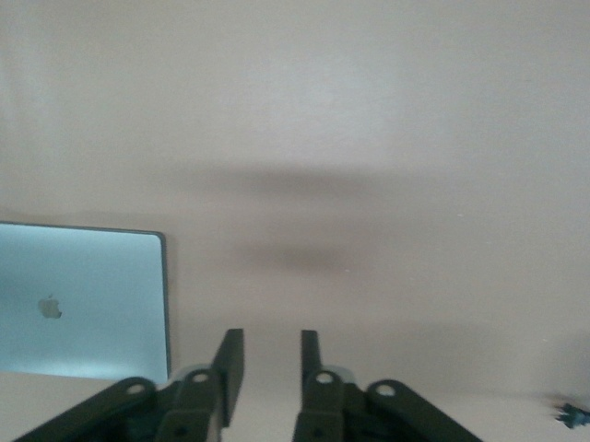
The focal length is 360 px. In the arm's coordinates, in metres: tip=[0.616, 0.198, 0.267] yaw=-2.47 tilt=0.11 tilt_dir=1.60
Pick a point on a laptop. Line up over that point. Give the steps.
Laptop: at (83, 298)
Spot straight below the gripper: (300, 225)
Offset right in the image ≈ -0.281 m
Offset up in the image ≈ -0.093 m
Image right, in the arm's axes = (cos(yaw), sin(yaw)) = (cos(-2.47), sin(-2.47)) = (-0.783, -0.622)
Image up, in the arm's axes = (-sin(yaw), cos(yaw)) = (0.622, -0.783)
Move = offset right * image right + offset up * image up = -0.281 * (-0.783, -0.622) + (-0.093) * (0.622, -0.783) = (0.162, 0.248) m
New position = tip + move = (0.616, 0.198) + (0.162, 0.248) = (0.778, 0.446) m
Distance to move = sqrt(0.162^2 + 0.248^2) = 0.296 m
Lined up before the move (within 0.02 m)? 0.296 >= 0.02, so no
